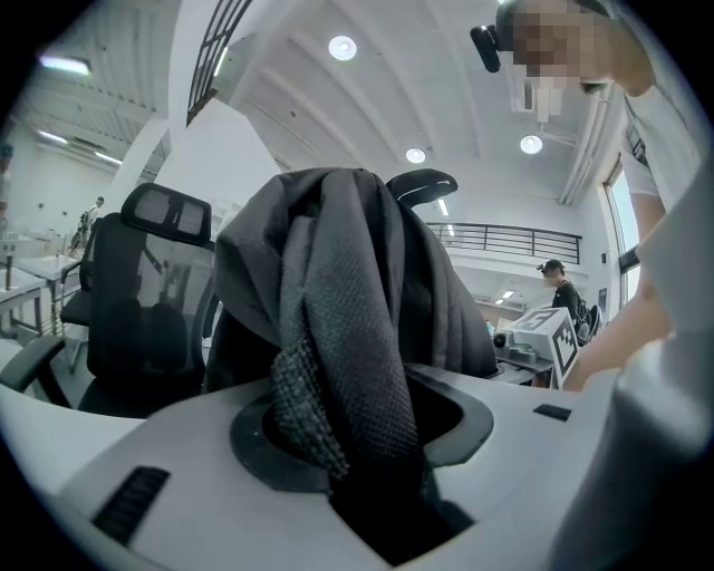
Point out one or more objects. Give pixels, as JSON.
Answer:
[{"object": "grey woven shoulder strap", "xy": [334, 367]}]

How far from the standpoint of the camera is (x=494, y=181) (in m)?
3.802

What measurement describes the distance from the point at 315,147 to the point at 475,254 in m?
6.636

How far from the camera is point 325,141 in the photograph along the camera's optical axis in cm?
500.0

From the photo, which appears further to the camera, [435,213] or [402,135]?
[435,213]

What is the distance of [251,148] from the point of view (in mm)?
2368

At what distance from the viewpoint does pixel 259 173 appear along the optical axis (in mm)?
2611

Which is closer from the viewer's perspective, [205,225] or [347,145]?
[205,225]

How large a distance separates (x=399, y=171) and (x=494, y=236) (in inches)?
167.60

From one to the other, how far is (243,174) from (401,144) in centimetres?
481.2

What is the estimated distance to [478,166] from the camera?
3846 millimetres

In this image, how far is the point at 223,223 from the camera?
2.260m

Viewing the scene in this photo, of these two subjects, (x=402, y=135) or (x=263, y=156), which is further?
(x=402, y=135)

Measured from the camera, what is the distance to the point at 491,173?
12.166 ft

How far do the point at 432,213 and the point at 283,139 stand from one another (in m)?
6.666

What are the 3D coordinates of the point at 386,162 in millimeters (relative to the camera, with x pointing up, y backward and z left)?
(4620, -5535, -1106)

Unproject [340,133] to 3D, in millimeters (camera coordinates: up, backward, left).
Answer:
(5149, -4602, 568)

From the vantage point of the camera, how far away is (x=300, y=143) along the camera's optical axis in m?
5.124
